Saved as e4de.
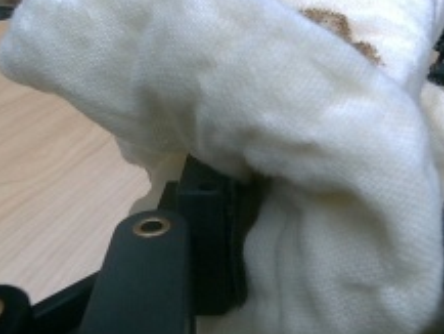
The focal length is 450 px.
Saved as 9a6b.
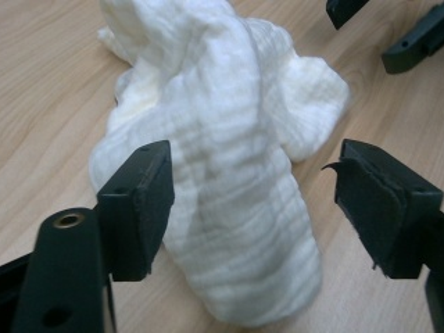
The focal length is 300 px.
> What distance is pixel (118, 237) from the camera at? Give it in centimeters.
7.3 centimeters.
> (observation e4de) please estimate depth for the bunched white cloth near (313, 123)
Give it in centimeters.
Roughly 6.6 centimeters.
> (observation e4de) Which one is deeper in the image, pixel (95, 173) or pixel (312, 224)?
Pixel (95, 173) is more distant.
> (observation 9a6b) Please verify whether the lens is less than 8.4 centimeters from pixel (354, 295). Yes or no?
no
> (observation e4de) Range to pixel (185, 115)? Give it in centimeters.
Somewhere near 8.1 centimeters.
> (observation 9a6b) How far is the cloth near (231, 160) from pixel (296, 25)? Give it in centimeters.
Best guess: 18.7 centimeters.
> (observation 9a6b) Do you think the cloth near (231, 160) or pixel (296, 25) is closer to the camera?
The cloth near (231, 160) is in front.
